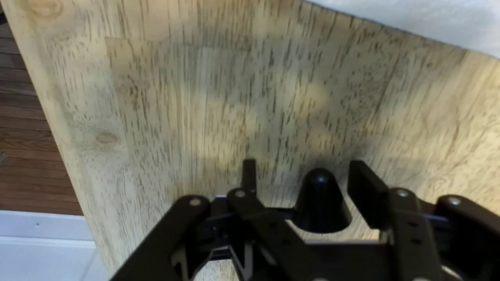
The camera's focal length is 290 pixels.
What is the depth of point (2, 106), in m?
1.144
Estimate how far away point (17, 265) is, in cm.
140.1
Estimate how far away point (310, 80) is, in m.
0.136
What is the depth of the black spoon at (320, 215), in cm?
15.8
